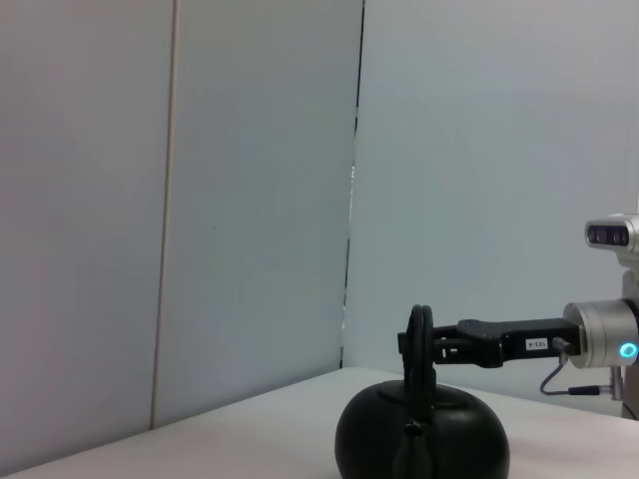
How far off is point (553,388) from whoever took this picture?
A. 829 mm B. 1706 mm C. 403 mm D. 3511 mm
A. 829 mm
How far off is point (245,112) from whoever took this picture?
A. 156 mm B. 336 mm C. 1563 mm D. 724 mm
D. 724 mm
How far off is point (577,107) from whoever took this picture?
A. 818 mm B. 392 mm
A. 818 mm
